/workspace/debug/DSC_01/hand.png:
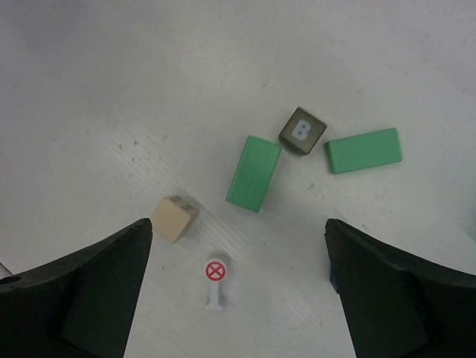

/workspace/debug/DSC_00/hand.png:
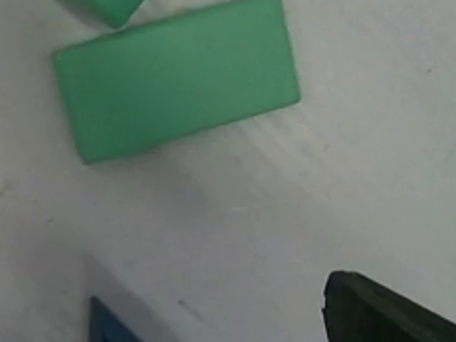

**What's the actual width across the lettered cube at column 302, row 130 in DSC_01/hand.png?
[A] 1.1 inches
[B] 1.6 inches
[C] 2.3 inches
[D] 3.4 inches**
A

